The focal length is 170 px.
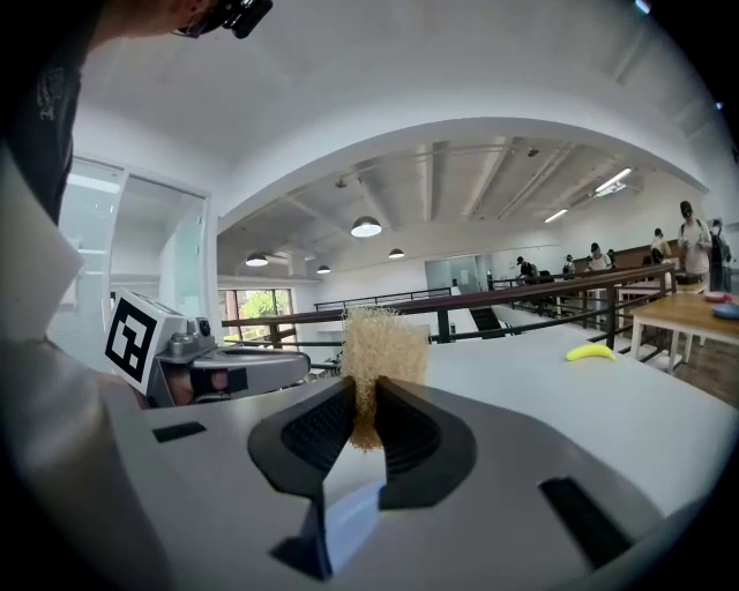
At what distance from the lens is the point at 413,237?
6.449 metres

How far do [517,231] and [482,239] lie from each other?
1.468 metres

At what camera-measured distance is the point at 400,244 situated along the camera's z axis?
660.2cm

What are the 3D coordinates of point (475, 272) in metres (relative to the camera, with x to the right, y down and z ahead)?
(4.126, -0.767, 6.165)

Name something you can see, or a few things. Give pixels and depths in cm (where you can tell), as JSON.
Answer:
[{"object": "sponge", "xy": [378, 345], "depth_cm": 11.1}, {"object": "yellow banana", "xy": [592, 353]}]

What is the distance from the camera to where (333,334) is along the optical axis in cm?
702.8

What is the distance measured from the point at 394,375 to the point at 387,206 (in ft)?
18.145

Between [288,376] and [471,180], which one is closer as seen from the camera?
[288,376]

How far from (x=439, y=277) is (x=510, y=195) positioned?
3.796 m

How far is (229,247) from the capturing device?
13.920 feet

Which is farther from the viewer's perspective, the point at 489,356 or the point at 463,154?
the point at 463,154

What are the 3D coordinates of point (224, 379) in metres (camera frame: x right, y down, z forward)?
(-0.121, 0.073, 0.113)

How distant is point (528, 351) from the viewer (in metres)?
0.553

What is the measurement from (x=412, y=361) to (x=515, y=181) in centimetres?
571.5

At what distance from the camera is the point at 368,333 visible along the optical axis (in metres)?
0.112

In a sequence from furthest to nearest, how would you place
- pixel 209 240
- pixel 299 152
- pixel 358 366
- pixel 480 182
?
pixel 480 182
pixel 209 240
pixel 299 152
pixel 358 366

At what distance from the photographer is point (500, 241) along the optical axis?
17.755 ft

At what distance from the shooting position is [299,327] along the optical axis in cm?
716.3
